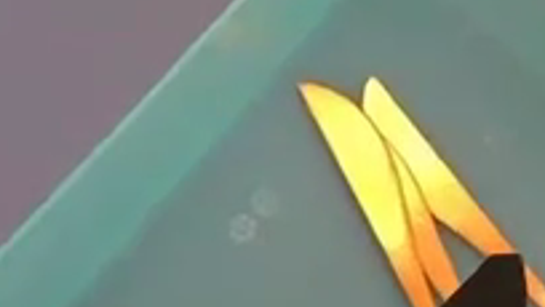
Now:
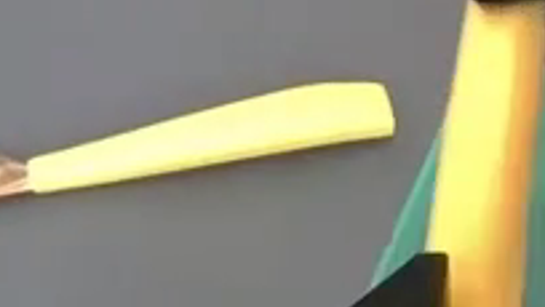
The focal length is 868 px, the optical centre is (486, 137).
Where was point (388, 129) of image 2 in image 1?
out of view
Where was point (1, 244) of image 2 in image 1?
out of view
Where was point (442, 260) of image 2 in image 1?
on the gripper
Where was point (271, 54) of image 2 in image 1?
out of view
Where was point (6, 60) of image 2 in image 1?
out of view
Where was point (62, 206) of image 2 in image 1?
out of view
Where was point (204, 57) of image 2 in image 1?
out of view
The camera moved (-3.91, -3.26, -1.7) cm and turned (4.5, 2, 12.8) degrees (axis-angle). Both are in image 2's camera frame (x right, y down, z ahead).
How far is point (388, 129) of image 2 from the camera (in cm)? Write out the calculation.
Match in image 1: out of view, so can't triangulate
Depth by eye ≈ 28.0 cm
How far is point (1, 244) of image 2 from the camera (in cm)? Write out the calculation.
Match in image 1: out of view, so can't triangulate
Depth by eye ≈ 24.6 cm
